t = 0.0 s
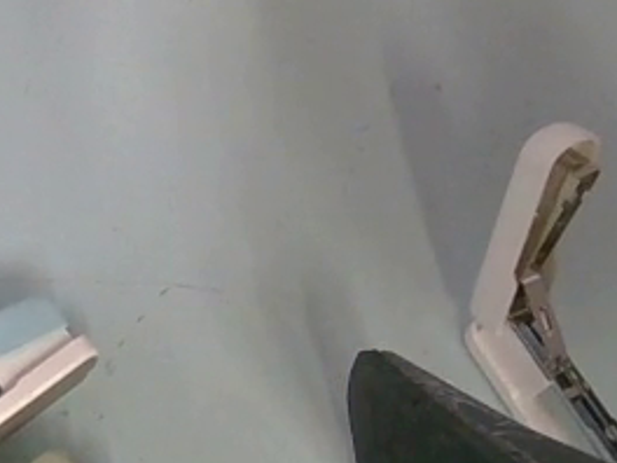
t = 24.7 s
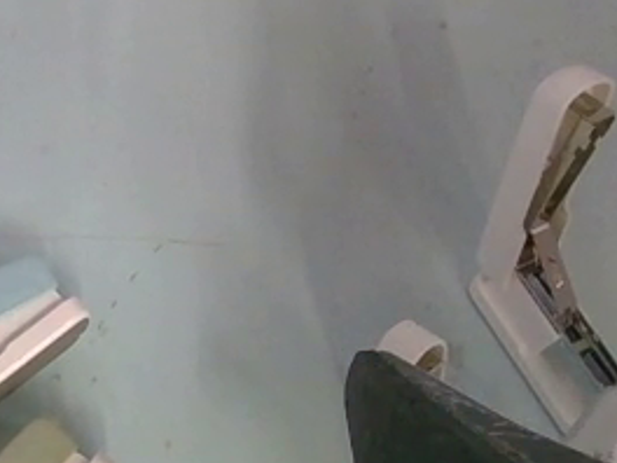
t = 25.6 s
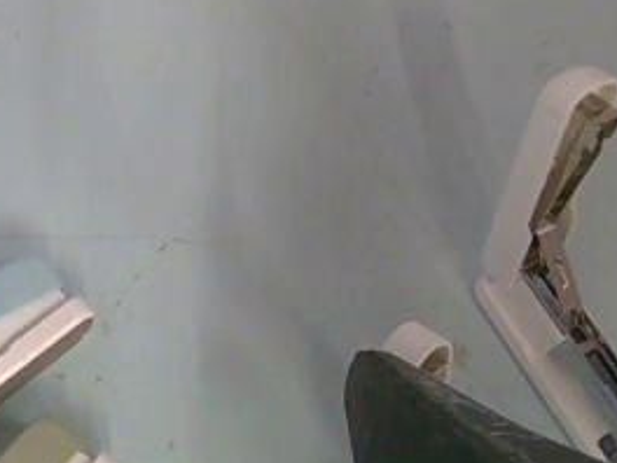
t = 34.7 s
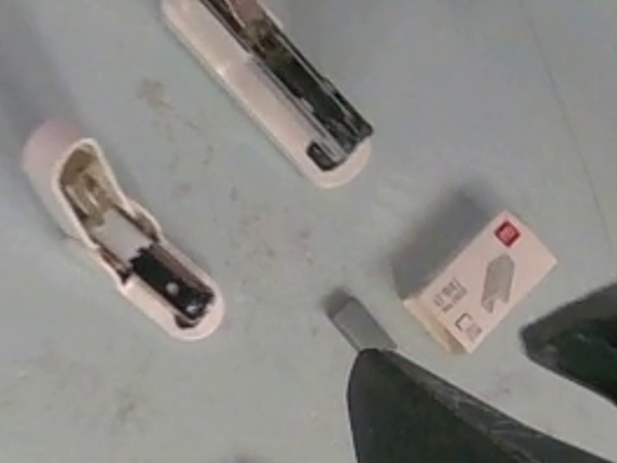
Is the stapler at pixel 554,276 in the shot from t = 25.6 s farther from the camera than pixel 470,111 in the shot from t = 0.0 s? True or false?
False
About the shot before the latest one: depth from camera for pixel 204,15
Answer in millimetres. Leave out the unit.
507
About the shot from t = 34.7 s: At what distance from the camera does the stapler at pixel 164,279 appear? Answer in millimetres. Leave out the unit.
375
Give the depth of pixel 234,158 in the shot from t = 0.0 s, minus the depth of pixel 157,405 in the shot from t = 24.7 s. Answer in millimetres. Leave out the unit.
106
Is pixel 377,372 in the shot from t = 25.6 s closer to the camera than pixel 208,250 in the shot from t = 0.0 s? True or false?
True
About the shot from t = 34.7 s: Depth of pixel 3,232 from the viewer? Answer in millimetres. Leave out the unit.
372
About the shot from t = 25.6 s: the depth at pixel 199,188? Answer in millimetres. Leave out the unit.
457
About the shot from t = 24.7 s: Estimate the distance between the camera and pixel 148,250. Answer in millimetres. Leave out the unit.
434
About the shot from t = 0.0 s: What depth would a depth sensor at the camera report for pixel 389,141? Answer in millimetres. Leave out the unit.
551
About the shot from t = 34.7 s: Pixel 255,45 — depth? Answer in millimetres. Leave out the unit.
392
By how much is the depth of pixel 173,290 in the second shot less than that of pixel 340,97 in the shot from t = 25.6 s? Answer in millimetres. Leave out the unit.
81
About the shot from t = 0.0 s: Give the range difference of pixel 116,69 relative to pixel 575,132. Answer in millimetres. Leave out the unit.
84
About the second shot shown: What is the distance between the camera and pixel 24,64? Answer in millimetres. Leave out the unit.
457
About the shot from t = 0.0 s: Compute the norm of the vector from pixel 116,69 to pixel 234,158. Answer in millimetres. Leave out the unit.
77
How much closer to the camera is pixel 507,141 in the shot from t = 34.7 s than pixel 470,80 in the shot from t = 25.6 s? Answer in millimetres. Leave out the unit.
93
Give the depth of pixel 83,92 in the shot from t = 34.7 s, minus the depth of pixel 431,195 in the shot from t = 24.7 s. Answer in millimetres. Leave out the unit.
-113
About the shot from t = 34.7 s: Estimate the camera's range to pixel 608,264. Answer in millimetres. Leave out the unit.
461
